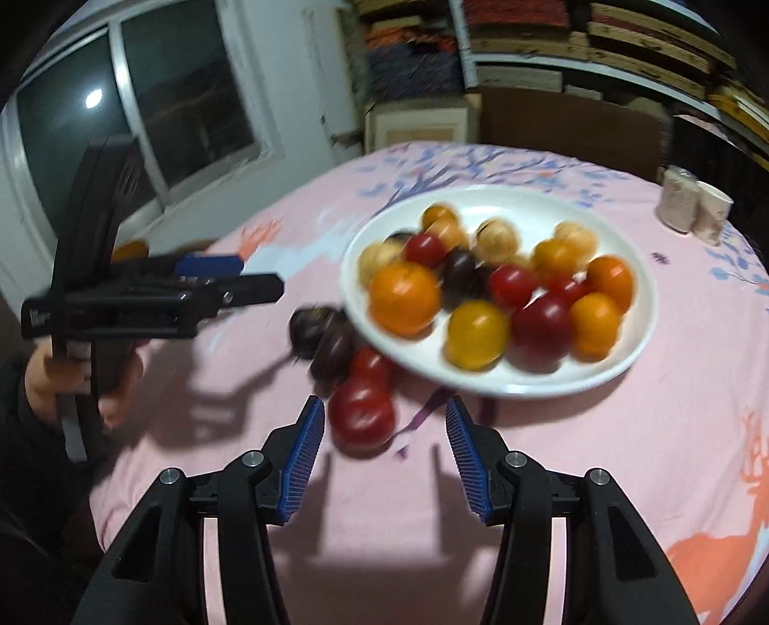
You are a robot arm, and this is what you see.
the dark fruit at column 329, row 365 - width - 2.2cm
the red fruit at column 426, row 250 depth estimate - 19.4cm
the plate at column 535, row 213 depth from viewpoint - 27.0cm
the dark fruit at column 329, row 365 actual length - 4.1cm
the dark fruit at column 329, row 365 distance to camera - 16.8cm
